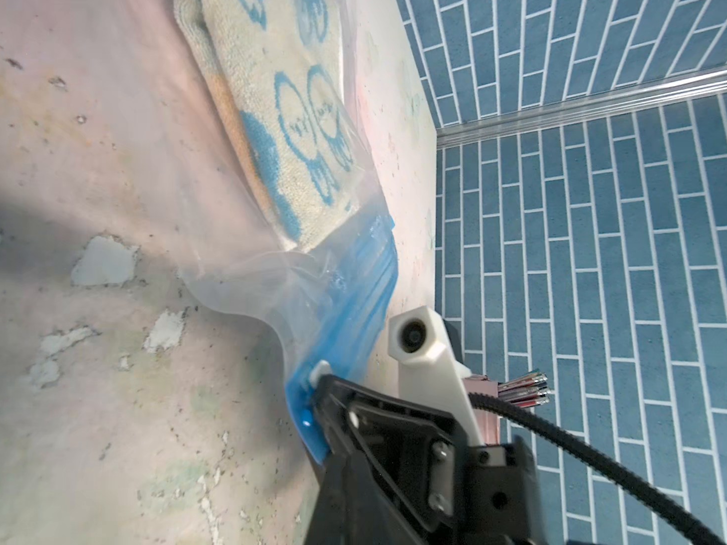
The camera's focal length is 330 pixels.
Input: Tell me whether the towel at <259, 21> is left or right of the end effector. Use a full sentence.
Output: The side of the gripper that the towel at <259, 21> is on is the left.
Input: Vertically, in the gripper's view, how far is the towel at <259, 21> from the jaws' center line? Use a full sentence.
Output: For the arm to point straight at the towel at <259, 21>, its up/down shift in the gripper's own frame is 116mm up.
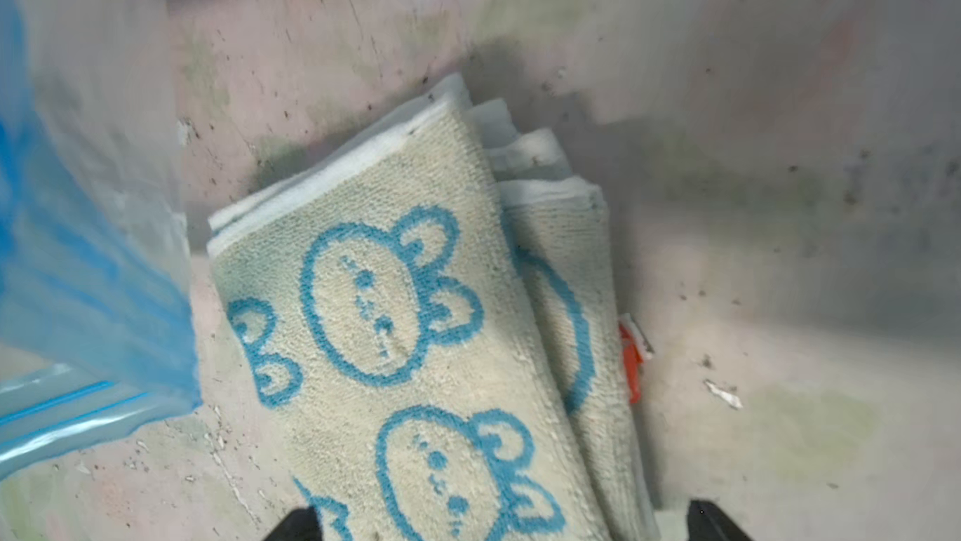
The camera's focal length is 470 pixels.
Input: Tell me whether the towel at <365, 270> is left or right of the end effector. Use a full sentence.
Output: The side of the gripper that the towel at <365, 270> is on is the left.
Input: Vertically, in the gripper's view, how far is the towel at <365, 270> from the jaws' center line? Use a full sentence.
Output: For the arm to point straight at the towel at <365, 270>, its up/down shift in the gripper's own frame is 16mm up.
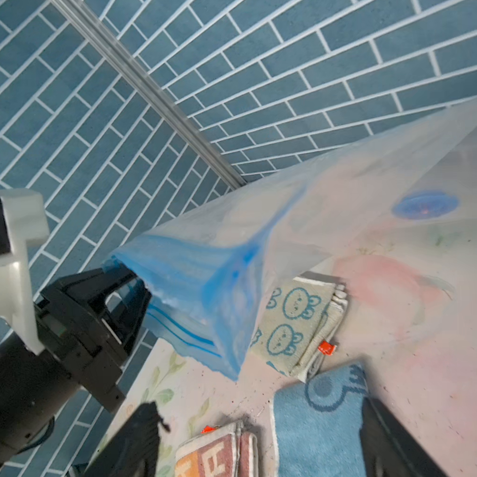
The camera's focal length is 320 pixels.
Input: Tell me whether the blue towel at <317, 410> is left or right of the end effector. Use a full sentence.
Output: The side of the gripper that the blue towel at <317, 410> is on is the right.
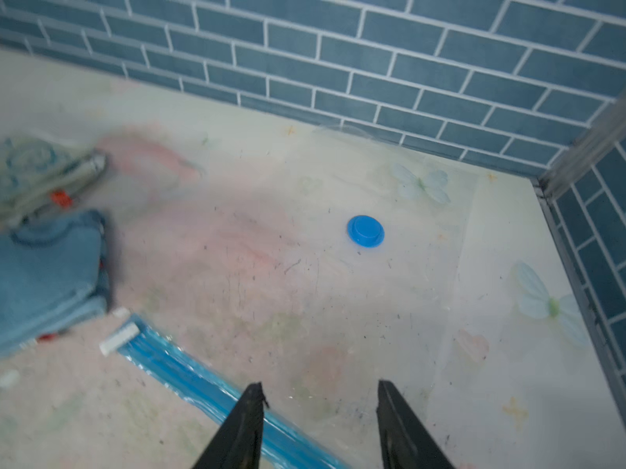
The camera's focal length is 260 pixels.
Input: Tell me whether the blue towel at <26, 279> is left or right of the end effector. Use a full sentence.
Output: The side of the gripper that the blue towel at <26, 279> is on is the left.
